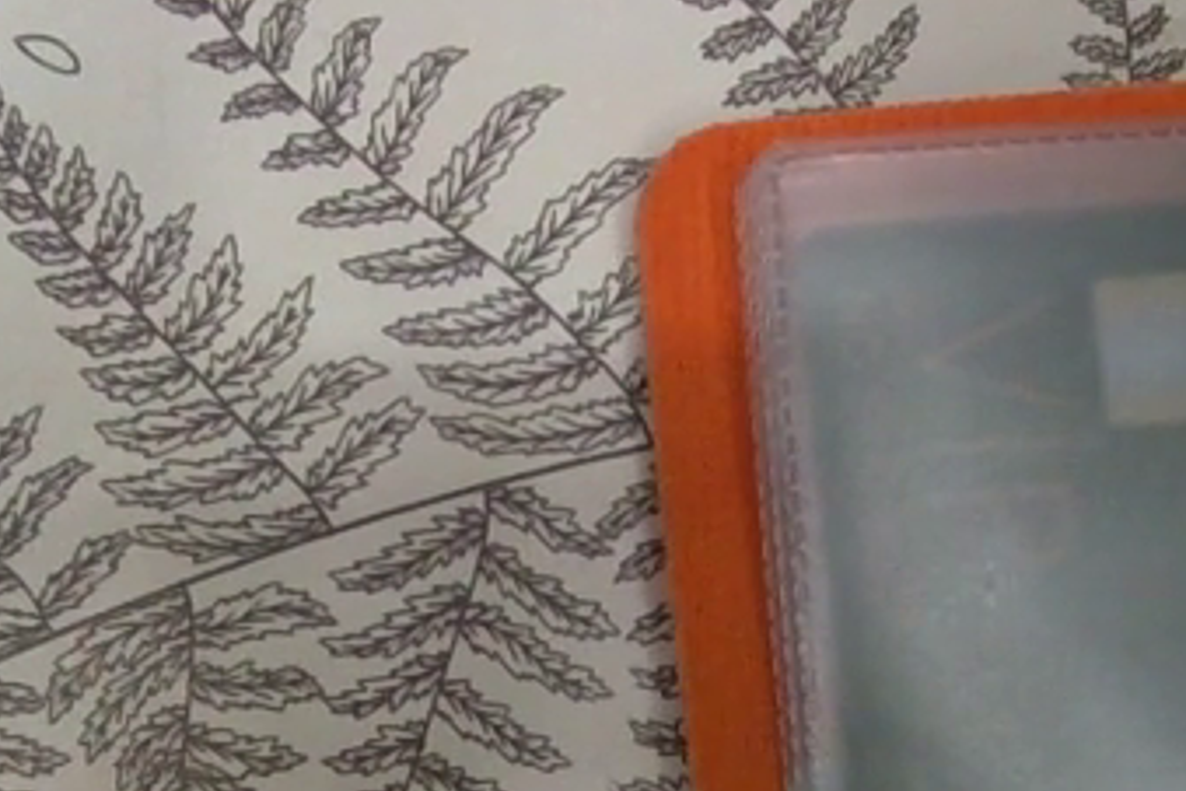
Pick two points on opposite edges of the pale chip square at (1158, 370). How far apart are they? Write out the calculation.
True span: about 1.1 cm
Endpoints: (1149, 275), (1164, 425)
Apparent span = sqrt((1164 - 1149)^2 + (425 - 275)^2) = 151 px
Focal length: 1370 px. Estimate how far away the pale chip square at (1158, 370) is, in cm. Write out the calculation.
Depth = focal length * true span / apparent span = 1370 * 1.1 / 151 = 10.0 cm
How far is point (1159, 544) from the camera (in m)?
0.098
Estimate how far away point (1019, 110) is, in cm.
10.2
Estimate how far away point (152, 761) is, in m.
0.098
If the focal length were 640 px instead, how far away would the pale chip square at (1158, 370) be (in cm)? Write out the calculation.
Depth = focal length * true span / apparent span = 640 * 1.1 / 151 = 4.7 cm
